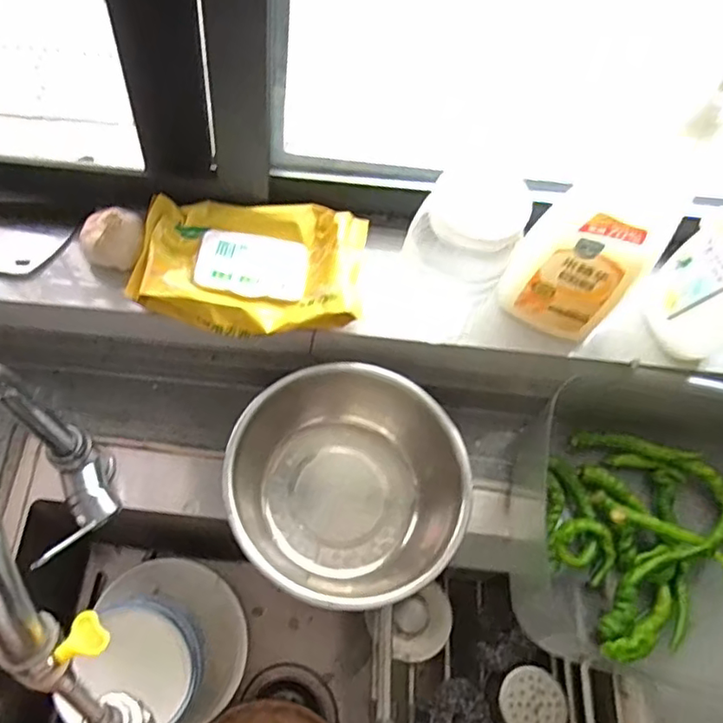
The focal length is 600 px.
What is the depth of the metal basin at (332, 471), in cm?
55.9
